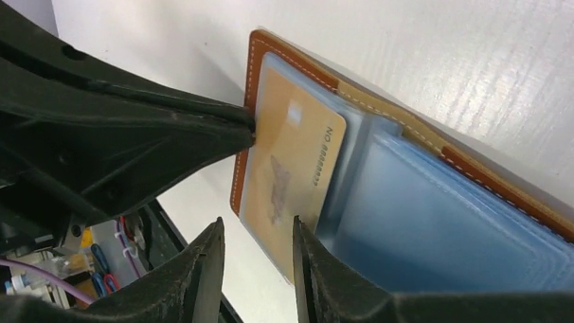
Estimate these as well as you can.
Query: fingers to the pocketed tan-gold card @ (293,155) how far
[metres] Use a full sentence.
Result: Measured at the fingertips, my distance to the pocketed tan-gold card @ (293,155) is 0.033 meters.
